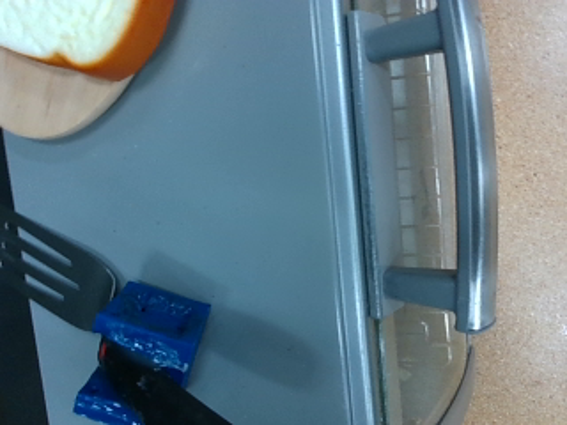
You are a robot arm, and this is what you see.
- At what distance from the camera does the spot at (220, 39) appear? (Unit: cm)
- 23.6 centimeters
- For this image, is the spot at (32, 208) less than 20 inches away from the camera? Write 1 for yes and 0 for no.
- 1
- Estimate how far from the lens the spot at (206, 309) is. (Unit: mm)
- 254 millimeters
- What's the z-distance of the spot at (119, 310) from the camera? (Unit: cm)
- 22.9 centimeters
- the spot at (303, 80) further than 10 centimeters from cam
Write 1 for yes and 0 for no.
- 1
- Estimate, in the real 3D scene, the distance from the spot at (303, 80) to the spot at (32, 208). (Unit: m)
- 0.161 meters
